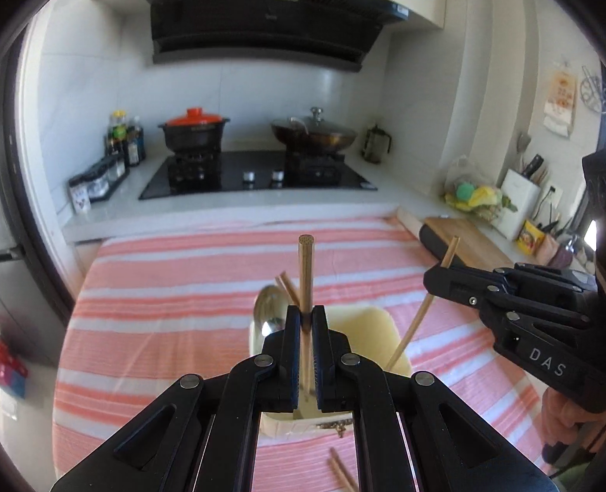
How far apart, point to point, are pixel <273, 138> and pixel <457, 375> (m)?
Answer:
About 1.099 meters apart.
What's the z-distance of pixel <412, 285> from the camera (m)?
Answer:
0.491 meters.
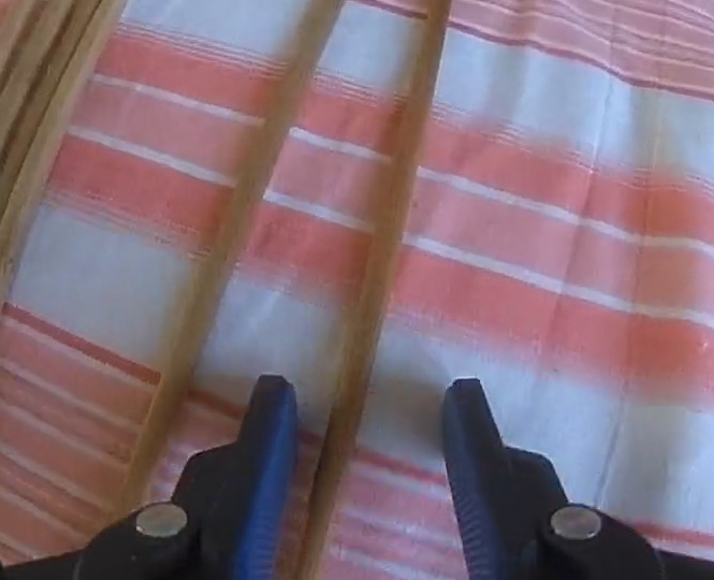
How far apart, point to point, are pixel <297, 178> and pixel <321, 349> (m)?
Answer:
About 0.039 meters apart.
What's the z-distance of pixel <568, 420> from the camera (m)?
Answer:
0.128 meters.
